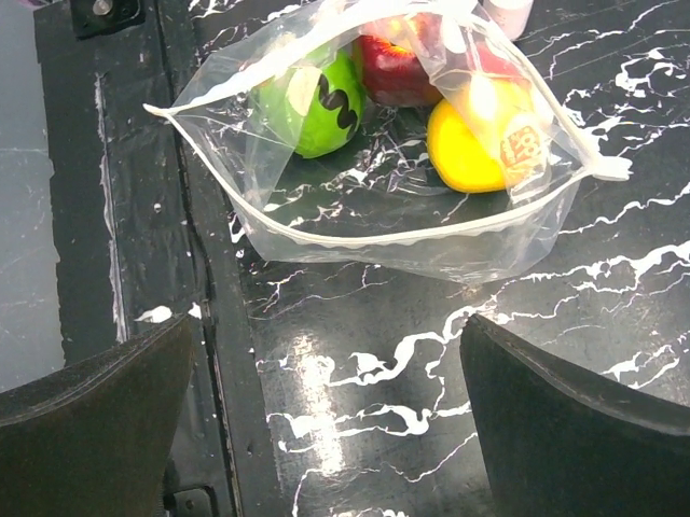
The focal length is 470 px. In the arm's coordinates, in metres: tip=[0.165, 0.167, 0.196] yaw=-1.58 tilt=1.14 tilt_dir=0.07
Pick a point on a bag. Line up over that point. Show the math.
Bag: at (360, 205)
Where the gripper would land: (371, 357)
Gap right in the picture ≈ -0.005 m
Gap up in the picture ≈ 0.113 m
Picture right, in the arm's axes = (cos(yaw), sin(yaw)) = (cos(-1.58), sin(-1.58)) = (-0.009, -1.000)
Picture up, in the arm's axes = (-sin(yaw), cos(yaw)) = (1.000, -0.009)
Move = gap right * picture right + gap up * picture up = -0.005 * (-0.009, -1.000) + 0.113 * (1.000, -0.009) = (0.113, 0.004) m
New position = tip + move = (0.165, 0.167) + (0.113, 0.004) = (0.278, 0.171) m
Length of the move = sqrt(0.113^2 + 0.004^2) = 0.113 m
Lined up before moving (within 0.02 m)? 0.113 >= 0.02, so no
